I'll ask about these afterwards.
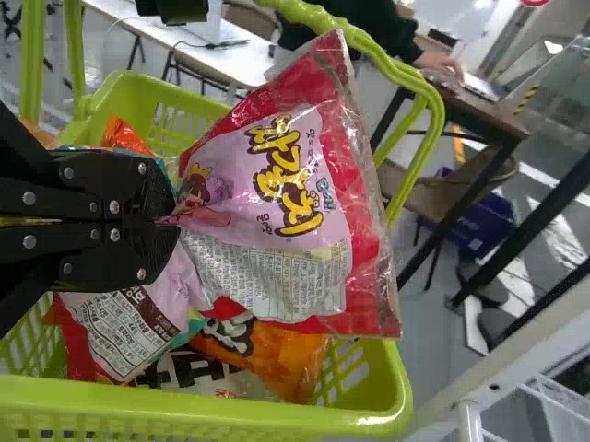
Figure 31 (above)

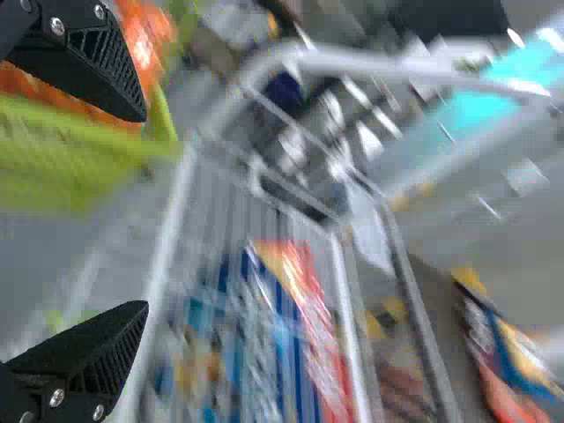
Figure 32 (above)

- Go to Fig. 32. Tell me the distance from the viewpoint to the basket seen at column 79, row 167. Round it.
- Approximately 0.4 meters.
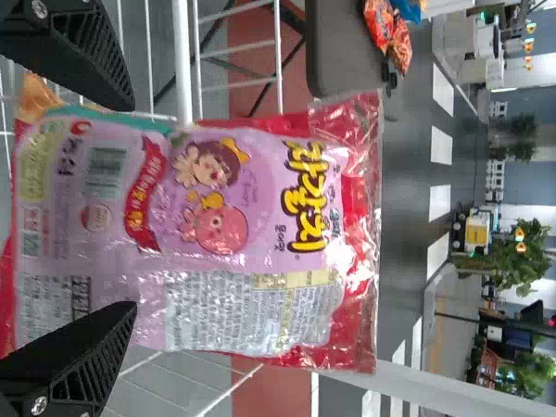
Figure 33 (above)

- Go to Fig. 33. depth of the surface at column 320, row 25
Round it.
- 0.9 meters.
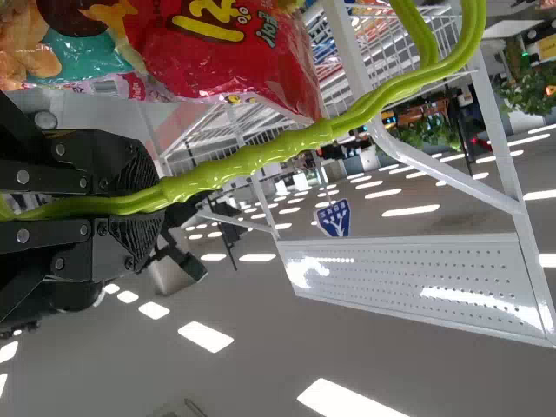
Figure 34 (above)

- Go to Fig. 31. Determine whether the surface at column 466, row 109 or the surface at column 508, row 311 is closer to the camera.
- Going with the surface at column 466, row 109.
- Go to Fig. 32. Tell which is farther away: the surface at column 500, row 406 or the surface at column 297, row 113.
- The surface at column 297, row 113 is the farther one.
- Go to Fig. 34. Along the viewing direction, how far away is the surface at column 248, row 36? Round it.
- I'd estimate 0.2 meters.
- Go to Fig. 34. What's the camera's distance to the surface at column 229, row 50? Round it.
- It's about 0.2 meters away.
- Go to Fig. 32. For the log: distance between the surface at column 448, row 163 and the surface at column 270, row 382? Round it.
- Estimated: 0.3 meters.
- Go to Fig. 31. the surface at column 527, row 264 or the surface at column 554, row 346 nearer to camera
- That's the surface at column 554, row 346.
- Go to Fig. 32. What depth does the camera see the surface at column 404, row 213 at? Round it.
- That's 2.0 meters.
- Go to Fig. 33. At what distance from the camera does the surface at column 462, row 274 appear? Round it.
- The camera is 7.2 meters from the surface at column 462, row 274.
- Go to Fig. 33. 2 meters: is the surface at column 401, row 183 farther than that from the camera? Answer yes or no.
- yes
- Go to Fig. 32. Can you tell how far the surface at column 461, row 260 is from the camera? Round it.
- Its depth is about 1.6 meters.
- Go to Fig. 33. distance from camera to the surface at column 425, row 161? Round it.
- 5.1 meters from the camera.
